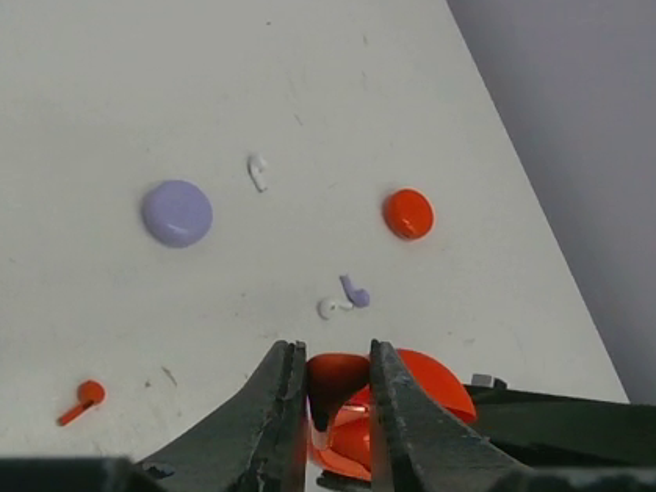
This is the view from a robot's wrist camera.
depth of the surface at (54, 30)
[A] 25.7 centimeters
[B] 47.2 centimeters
[B]
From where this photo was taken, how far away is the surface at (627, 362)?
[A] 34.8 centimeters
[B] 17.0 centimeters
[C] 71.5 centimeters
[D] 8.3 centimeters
[C]
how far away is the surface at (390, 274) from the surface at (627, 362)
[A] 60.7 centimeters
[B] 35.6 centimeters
[B]
